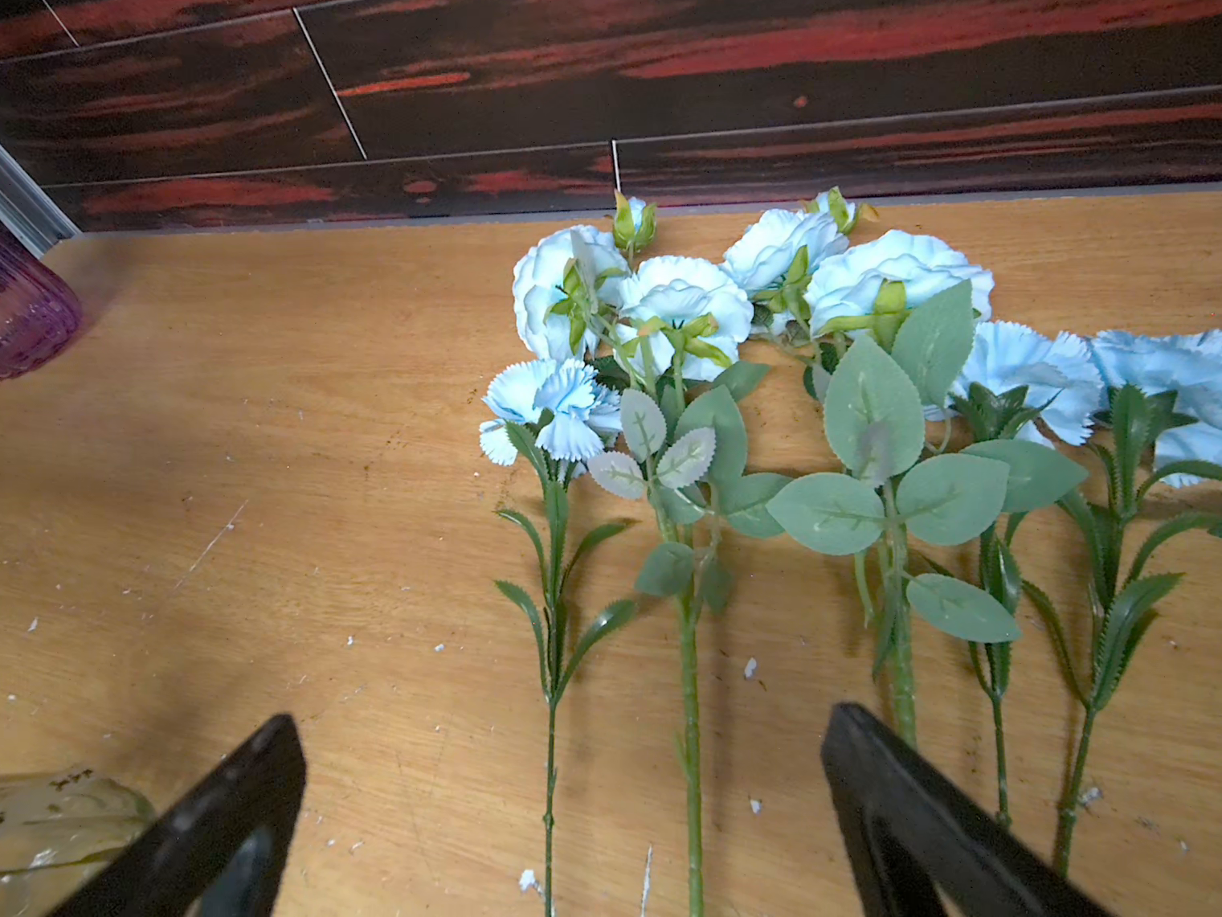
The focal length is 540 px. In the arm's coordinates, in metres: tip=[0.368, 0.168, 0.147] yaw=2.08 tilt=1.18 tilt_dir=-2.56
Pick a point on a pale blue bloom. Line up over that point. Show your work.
Pale blue bloom: pixel (536, 386)
Going straight down, the gripper lands at: (624, 837)
Offset right in the picture ≈ -0.024 m
Offset up in the picture ≈ 0.161 m
Picture right, in the arm's axes = (cos(yaw), sin(yaw)) = (cos(2.08), sin(2.08)) = (-0.487, 0.873)
Picture up, in the arm's axes = (-sin(yaw), cos(yaw)) = (-0.873, -0.487)
Move = offset right * picture right + offset up * picture up = -0.024 * (-0.487, 0.873) + 0.161 * (-0.873, -0.487) = (-0.129, -0.099) m
New position = tip + move = (0.368, 0.168) + (-0.129, -0.099) = (0.239, 0.069) m
Distance to move = sqrt((-0.129)^2 + (-0.099)^2) = 0.163 m
Lined up before moving (within 0.02 m)? 0.163 >= 0.02, so no
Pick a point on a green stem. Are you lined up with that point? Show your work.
Green stem: pixel (1076, 774)
Going straight down, the gripper lands at: (624, 837)
Offset right in the picture ≈ 0.155 m
Offset up in the picture ≈ 0.013 m
Picture right, in the arm's axes = (cos(yaw), sin(yaw)) = (cos(2.08), sin(2.08)) = (-0.487, 0.873)
Picture up, in the arm's axes = (-sin(yaw), cos(yaw)) = (-0.873, -0.487)
Move = offset right * picture right + offset up * picture up = 0.155 * (-0.487, 0.873) + 0.013 * (-0.873, -0.487) = (-0.087, 0.129) m
New position = tip + move = (0.368, 0.168) + (-0.087, 0.129) = (0.281, 0.297) m
Distance to move = sqrt((-0.087)^2 + 0.129^2) = 0.156 m
Lined up (within 0.02 m)? 0.156 >= 0.02, so no
